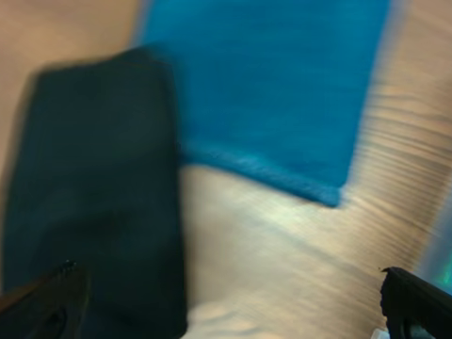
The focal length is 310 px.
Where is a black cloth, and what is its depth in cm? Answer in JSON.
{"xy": [91, 212], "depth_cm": 23.3}
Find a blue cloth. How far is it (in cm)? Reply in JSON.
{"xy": [271, 57], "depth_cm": 25.9}
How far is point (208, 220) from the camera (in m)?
0.293
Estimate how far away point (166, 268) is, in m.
0.244
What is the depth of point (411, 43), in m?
0.336
